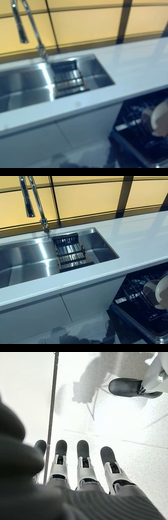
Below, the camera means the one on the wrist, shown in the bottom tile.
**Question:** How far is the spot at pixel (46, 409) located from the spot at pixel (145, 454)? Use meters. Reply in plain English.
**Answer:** In the real scene, the spot at pixel (46, 409) and the spot at pixel (145, 454) are separated by 0.443m, point to point.

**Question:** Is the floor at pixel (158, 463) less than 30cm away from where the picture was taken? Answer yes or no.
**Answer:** No

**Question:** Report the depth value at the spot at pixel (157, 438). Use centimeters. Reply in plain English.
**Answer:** The spot at pixel (157, 438) sits 58.0cm from the camera.

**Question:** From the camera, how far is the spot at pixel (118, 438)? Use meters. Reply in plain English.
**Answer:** The z-distance from the camera to the spot at pixel (118, 438) is 0.604m.

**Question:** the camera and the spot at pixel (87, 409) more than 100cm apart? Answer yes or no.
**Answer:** No

